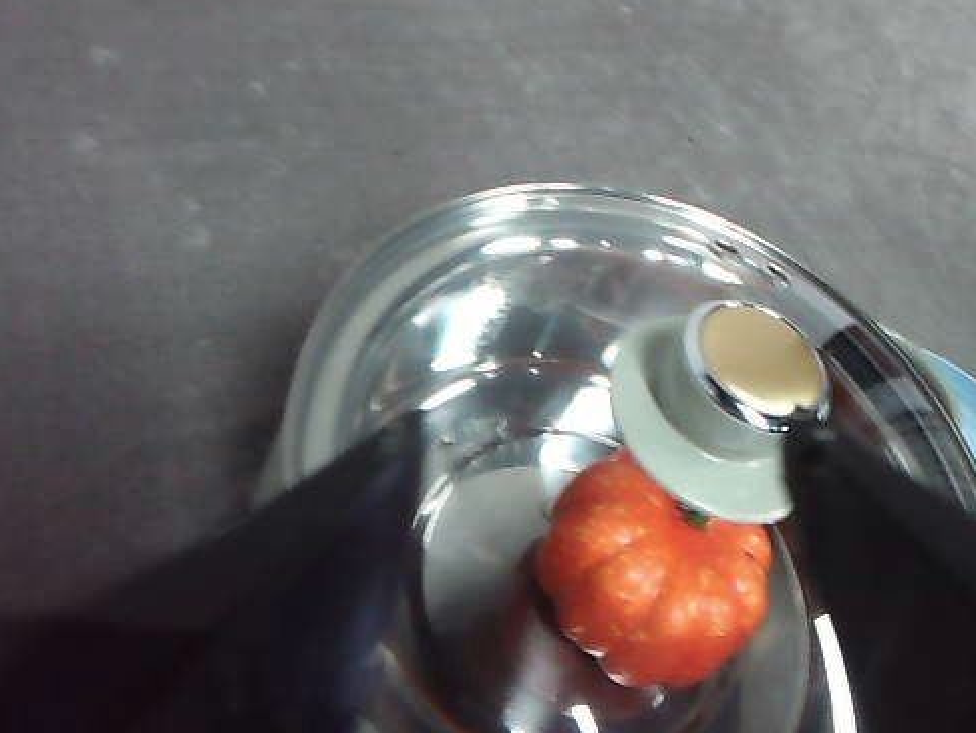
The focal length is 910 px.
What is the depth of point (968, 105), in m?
0.864
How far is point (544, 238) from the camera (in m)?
0.348
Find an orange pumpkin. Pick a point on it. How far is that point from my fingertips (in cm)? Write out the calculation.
Where the fingertips would meet: pixel (606, 437), depth ≈ 13.3 cm
Orange pumpkin: pixel (653, 582), depth ≈ 29.7 cm
Forward = object depth − fingertip depth = 29.7 − 13.3 = 16.4 cm
Right of the fingertips ≈ 1.5 cm
Down from the fingertips ≈ 8.0 cm
Distance = √(forward² + right² + down²) = √(16.4² + 1.5² + 8.0²) = 18.3 cm
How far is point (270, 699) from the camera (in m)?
0.083
